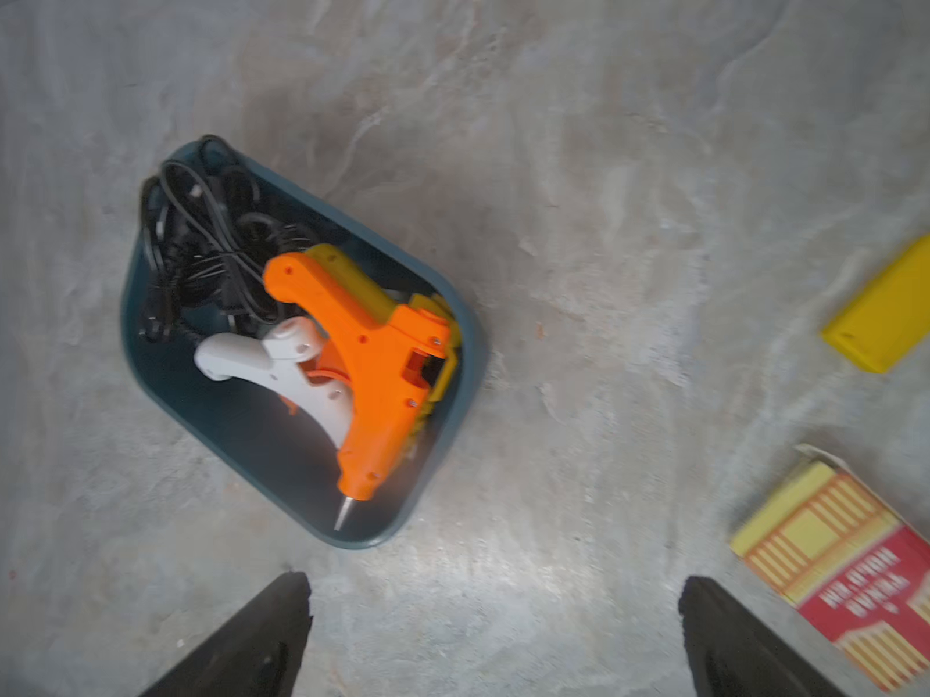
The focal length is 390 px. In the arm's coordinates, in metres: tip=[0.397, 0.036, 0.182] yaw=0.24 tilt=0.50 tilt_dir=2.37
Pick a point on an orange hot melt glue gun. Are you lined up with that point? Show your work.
Orange hot melt glue gun: pixel (376, 354)
Where the gripper would land: (568, 439)
Error right in the image ≈ -0.094 m
Error up in the image ≈ 0.052 m
Image right, in the arm's axes = (cos(yaw), sin(yaw)) = (cos(0.24), sin(0.24)) = (0.971, 0.238)
Image up, in the arm's axes = (-sin(yaw), cos(yaw)) = (-0.238, 0.971)
Move = error right × image right + error up × image up = -0.094 × (0.971, 0.238) + 0.052 × (-0.238, 0.971) = (-0.104, 0.028) m
New position = tip + move = (0.397, 0.036) + (-0.104, 0.028) = (0.293, 0.064) m
Length of the move = √((-0.104)² + 0.028²) = 0.108 m
Lined up (within 0.02 m)? 0.108 ≥ 0.02, so no
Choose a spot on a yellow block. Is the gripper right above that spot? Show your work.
Yellow block: pixel (903, 303)
Where the gripper would land: (568, 439)
Error right in the image ≈ 0.164 m
Error up in the image ≈ 0.079 m
Image right, in the arm's axes = (cos(yaw), sin(yaw)) = (cos(0.24), sin(0.24)) = (0.971, 0.238)
Image up, in the arm's axes = (-sin(yaw), cos(yaw)) = (-0.238, 0.971)
Move = error right × image right + error up × image up = 0.164 × (0.971, 0.238) + 0.079 × (-0.238, 0.971) = (0.140, 0.116) m
New position = tip + move = (0.397, 0.036) + (0.140, 0.116) = (0.537, 0.152) m
Length of the move = √(0.140² + 0.116²) = 0.182 m
Lined up (within 0.02 m)? 0.182 ≥ 0.02, so no
